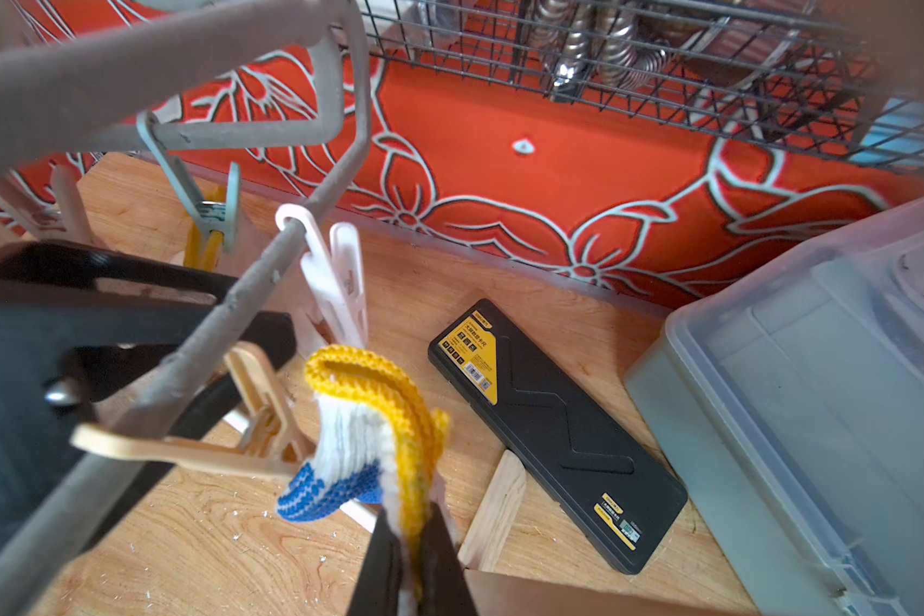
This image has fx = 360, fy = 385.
Any idea how wide the black case at pixel <554, 428> is? Reply in plain English.
=> I'd say 3.7 inches.
What's the camera's distance to the black case at pixel <554, 428>? Reply in plain English.
=> 13.3 inches or so.
